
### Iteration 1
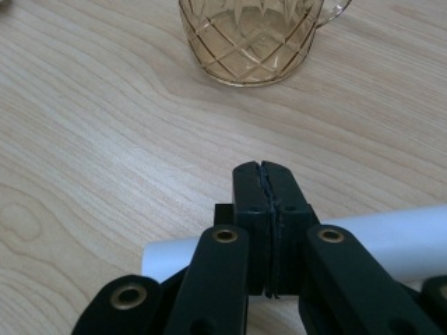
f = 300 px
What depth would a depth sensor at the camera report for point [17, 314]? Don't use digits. twelve centimetres
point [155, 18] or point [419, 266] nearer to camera point [419, 266]

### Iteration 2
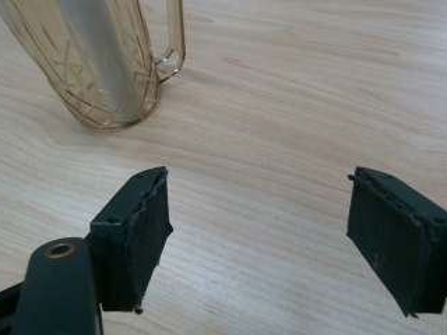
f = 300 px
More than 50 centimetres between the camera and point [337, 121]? no
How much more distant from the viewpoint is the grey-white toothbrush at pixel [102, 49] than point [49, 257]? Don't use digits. eleven centimetres

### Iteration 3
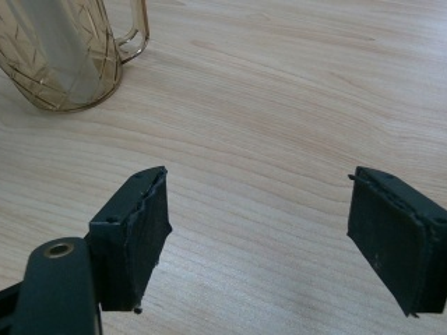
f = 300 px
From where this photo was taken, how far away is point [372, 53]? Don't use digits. twenty-four centimetres
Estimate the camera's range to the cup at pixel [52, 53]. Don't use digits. eighteen centimetres
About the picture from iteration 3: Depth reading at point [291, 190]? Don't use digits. seventeen centimetres
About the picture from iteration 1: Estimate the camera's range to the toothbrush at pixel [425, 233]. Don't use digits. nine centimetres
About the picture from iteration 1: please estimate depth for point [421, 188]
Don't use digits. thirteen centimetres
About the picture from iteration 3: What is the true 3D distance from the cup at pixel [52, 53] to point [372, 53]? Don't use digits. twenty-three centimetres
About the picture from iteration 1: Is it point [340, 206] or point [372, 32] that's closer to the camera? point [340, 206]
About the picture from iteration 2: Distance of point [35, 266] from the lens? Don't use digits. six centimetres
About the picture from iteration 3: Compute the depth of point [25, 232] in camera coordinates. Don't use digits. sixteen centimetres
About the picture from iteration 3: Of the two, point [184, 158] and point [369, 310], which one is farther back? point [184, 158]
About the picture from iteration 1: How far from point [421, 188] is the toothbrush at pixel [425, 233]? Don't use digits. five centimetres
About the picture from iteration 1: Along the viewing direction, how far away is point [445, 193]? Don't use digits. thirteen centimetres
